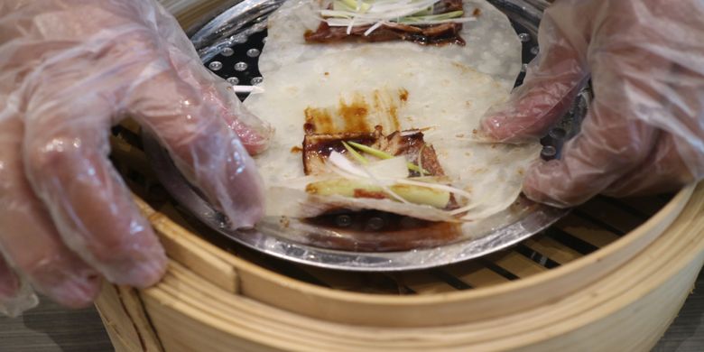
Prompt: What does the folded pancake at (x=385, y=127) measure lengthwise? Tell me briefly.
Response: 156 millimeters or so.

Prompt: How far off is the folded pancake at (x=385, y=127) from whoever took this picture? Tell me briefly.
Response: 529 millimeters from the camera.

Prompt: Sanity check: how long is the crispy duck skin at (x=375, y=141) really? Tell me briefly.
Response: 66 millimeters or so.

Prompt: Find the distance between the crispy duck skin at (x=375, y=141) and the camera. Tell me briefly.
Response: 511 millimeters from the camera.

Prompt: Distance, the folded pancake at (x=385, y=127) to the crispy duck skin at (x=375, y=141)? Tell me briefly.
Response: 20 millimeters or so.

